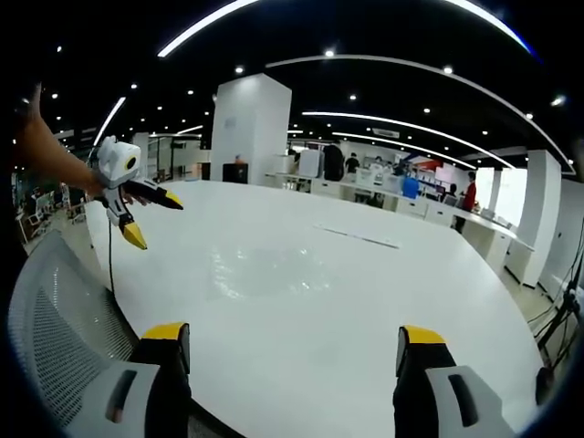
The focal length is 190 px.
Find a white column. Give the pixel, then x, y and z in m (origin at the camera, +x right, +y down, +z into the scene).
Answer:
(248,128), at (-0.649, -1.611, 2.551)

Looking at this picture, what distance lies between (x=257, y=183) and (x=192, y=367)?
9.558 ft

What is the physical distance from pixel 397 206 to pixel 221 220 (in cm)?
220.8

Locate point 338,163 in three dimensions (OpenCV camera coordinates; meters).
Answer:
(0.657, -0.986, 2.500)

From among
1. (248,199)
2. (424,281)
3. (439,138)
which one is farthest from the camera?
(439,138)

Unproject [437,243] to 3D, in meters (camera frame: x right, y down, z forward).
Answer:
(0.600, 0.034, 0.631)

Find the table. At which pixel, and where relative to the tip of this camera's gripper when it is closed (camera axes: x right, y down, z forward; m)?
(383,319), offset (0.136, 0.081, 0.135)

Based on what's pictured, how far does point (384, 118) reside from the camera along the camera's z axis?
3.963m

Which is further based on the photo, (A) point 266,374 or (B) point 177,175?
(B) point 177,175

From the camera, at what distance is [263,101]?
249.1cm

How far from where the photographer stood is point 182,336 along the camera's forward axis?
78 millimetres

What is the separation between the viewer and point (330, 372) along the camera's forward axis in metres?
0.179

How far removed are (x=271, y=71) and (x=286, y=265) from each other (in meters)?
4.004

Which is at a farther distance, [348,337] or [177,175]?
[177,175]

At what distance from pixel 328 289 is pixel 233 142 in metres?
2.999

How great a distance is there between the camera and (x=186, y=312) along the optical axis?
240mm

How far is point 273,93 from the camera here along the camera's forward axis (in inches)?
103.34

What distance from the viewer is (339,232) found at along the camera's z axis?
2.083 ft

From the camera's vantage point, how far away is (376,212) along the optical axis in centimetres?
100.9
